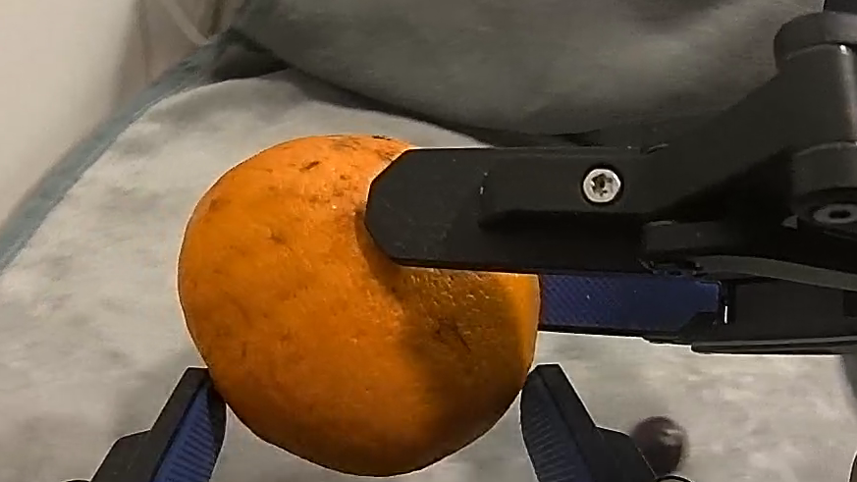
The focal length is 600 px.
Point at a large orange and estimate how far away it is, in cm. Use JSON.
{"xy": [366, 363], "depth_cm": 9.6}
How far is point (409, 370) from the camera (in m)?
0.097
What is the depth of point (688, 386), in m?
0.231
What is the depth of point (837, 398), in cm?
25.1
